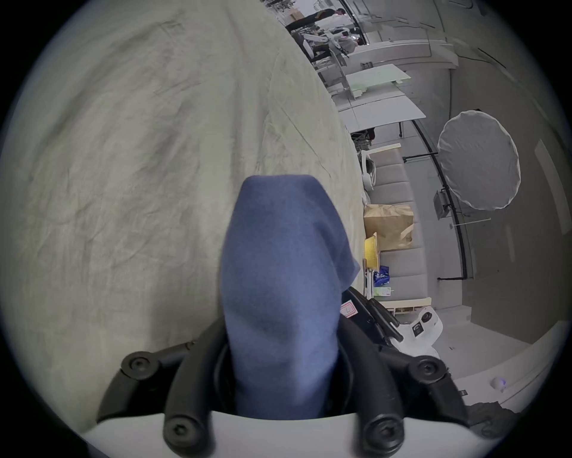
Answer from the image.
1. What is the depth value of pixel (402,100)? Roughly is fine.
Approximately 83 in.
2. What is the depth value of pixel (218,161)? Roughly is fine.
Approximately 5 in.
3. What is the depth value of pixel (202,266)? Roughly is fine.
Approximately 4 in.
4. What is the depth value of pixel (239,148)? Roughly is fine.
Approximately 5 in.
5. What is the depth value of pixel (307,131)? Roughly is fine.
Approximately 12 in.
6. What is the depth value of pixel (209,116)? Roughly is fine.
Approximately 4 in.
